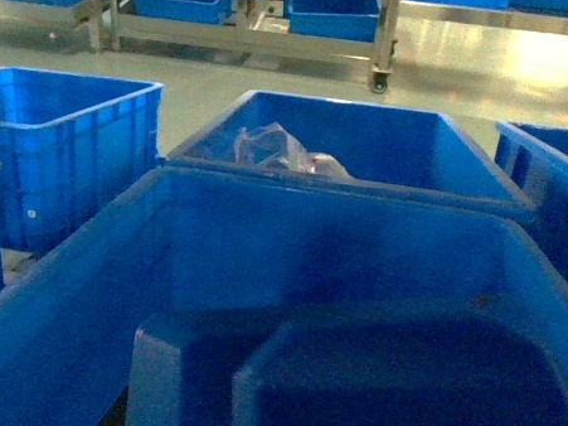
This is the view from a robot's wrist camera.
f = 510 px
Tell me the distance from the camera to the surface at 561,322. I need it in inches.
12.4 inches
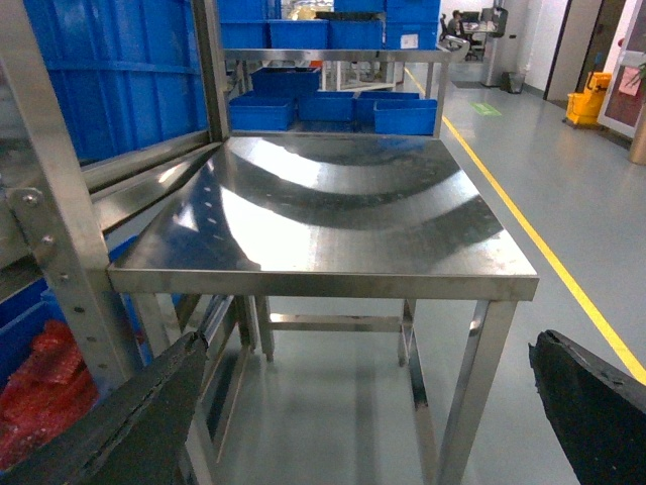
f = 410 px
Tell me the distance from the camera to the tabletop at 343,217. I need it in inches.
25.4 inches
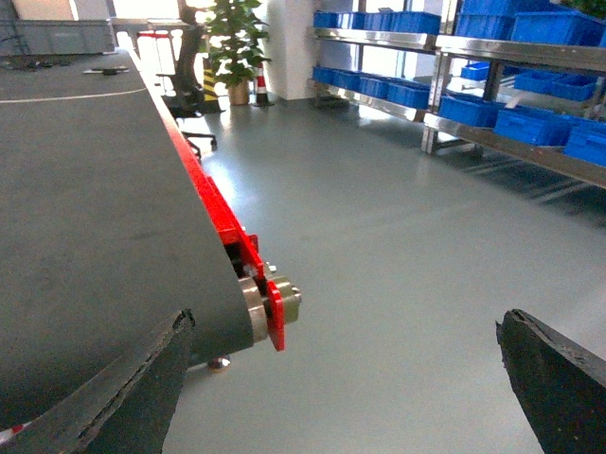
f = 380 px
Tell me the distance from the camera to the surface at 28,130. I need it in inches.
40.6 inches
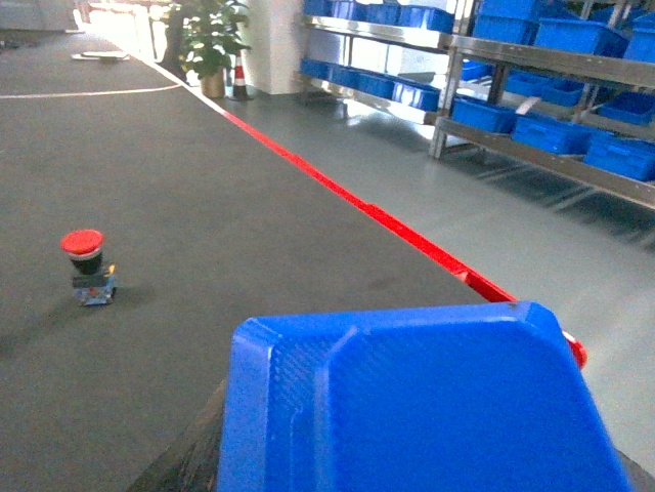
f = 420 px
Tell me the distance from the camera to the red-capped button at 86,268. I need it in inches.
16.8 inches
